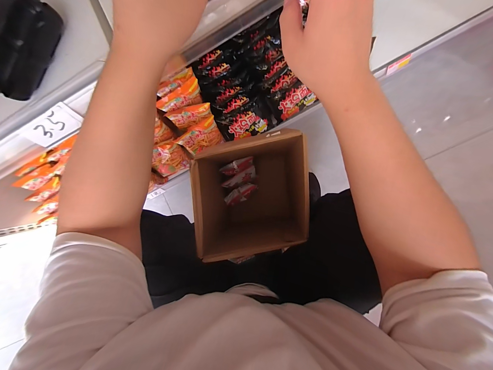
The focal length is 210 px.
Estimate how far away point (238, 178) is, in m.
0.732
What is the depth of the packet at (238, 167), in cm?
75.0
